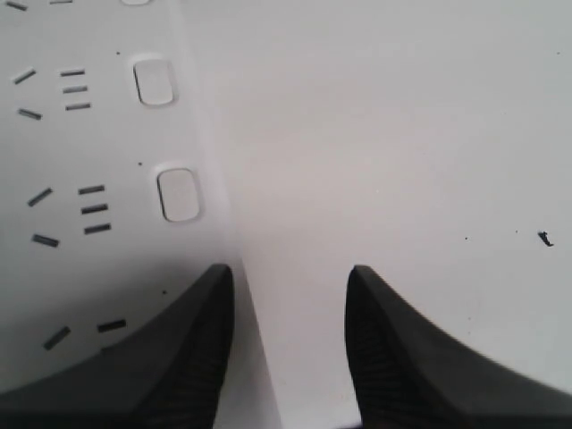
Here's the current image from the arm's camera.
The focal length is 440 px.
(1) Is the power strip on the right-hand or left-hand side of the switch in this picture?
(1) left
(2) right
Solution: 1
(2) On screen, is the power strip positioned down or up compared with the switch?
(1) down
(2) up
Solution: 1
